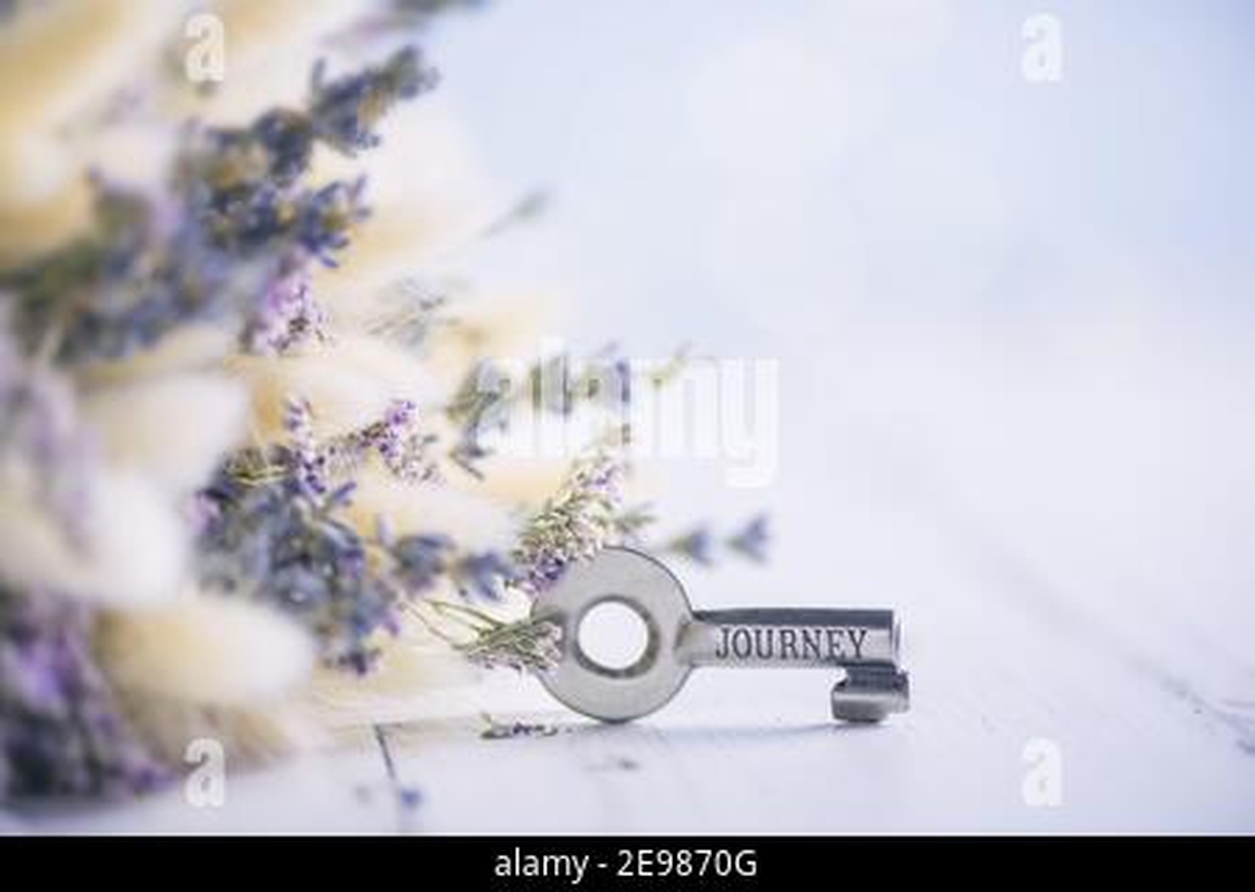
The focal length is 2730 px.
Estimate the camera's range to the metal key @ (709, 642). Use centimeters.
Answer:
approx. 29.6 cm
The point at (165, 274) closer than the point at (386, 216)? (yes/no)
Answer:
yes
which is nearer, the point at (232, 517) or the point at (706, 436)
Answer:
the point at (232, 517)
